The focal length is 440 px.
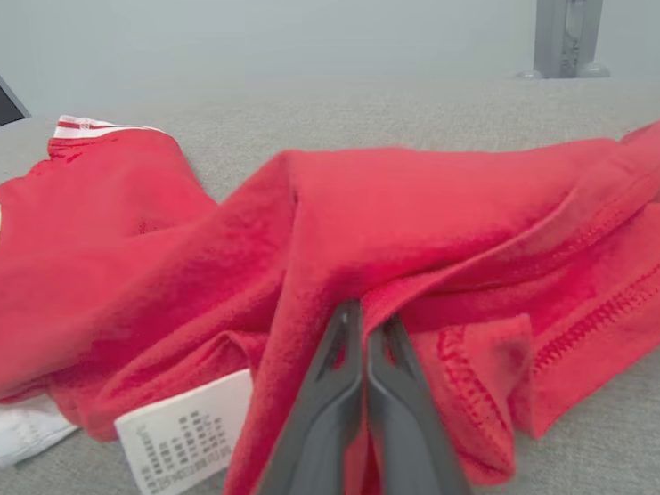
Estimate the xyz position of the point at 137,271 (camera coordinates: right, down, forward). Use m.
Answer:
(-0.072, 0.009, 0.168)

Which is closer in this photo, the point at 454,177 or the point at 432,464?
the point at 432,464

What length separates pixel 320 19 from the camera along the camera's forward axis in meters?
0.61

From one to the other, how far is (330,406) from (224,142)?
0.935 feet

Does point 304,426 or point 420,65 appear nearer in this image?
point 304,426

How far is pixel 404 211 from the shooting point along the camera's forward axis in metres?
0.12

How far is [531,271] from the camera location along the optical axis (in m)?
0.12

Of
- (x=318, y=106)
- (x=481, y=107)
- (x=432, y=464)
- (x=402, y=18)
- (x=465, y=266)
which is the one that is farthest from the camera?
(x=402, y=18)

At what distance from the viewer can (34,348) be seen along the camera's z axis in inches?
6.33

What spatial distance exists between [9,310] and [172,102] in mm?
312

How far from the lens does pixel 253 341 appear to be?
0.13 m

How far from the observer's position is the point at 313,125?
31.2 centimetres

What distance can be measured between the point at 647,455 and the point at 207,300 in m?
0.14

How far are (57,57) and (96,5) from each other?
16.8 centimetres

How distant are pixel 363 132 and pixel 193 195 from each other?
0.375 feet

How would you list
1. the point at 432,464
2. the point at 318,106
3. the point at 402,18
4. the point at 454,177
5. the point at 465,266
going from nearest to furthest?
the point at 432,464
the point at 465,266
the point at 454,177
the point at 318,106
the point at 402,18

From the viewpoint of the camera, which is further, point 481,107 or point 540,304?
point 481,107

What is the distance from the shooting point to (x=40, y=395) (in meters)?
0.17

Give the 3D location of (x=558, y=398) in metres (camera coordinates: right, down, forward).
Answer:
(0.065, 0.043, 0.118)

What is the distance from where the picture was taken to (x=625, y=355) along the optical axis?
0.12m

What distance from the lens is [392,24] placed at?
582 mm

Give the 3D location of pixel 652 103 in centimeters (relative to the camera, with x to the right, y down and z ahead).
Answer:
(18.4, -8.3, 24.0)

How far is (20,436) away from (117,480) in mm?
46
